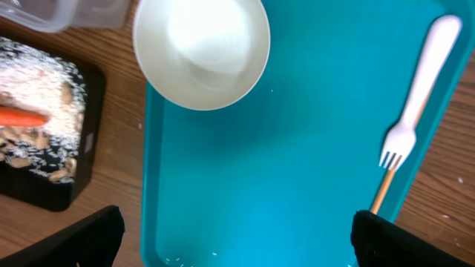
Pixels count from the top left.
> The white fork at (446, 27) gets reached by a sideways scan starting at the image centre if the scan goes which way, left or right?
right
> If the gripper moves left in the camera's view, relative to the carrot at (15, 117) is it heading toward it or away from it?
toward it
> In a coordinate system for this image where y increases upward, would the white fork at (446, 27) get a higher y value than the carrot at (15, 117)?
yes
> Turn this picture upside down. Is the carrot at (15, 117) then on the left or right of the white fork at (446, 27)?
right
